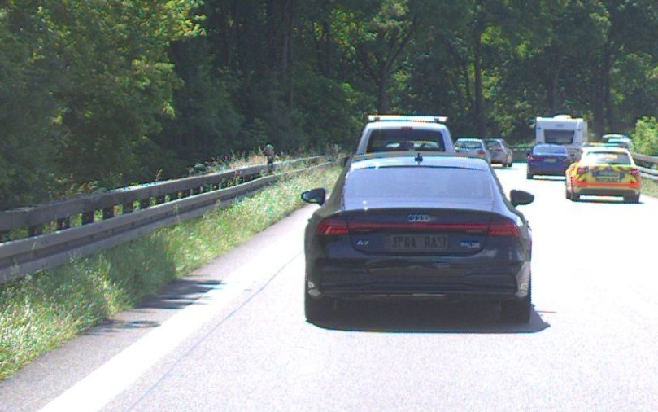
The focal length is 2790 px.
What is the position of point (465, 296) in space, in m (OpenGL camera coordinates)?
(1.06, -0.70, -21.65)

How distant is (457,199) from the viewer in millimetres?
21764

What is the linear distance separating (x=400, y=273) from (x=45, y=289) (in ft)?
9.10

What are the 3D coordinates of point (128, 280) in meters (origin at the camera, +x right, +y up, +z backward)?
(-1.71, -0.63, -24.00)

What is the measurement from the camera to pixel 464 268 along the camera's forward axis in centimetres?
2159

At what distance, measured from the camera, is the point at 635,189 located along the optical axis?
72.1 meters

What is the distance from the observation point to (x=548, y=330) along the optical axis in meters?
22.3

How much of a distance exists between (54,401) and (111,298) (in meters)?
6.66

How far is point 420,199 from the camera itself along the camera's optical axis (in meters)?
21.7

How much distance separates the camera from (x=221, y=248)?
3259cm

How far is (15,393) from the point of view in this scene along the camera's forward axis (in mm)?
16518

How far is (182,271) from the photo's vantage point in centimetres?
2789

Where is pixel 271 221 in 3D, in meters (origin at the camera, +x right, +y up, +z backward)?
(-0.86, -0.23, -41.56)

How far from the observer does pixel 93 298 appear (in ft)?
71.7
